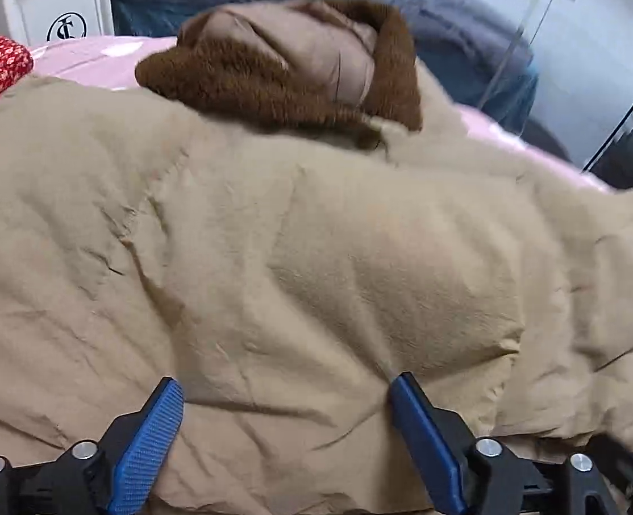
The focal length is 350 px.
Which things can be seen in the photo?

The photo shows a large tan padded garment with brown fuzzy trim, a pink covering beneath it, some dark blue fabric, a patterned red item and two gripper fingers.

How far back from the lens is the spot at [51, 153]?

around 0.105 metres

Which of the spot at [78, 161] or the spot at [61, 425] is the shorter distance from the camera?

the spot at [61, 425]

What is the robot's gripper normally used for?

It is normally used for grasping, holding and moving objects.

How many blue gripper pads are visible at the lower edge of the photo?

Two gripper pads.

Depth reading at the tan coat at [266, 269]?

around 0.119 metres

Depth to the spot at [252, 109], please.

around 0.212 metres

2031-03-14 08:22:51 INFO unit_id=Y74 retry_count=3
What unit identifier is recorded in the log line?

The recorded unit identifier is Y74.

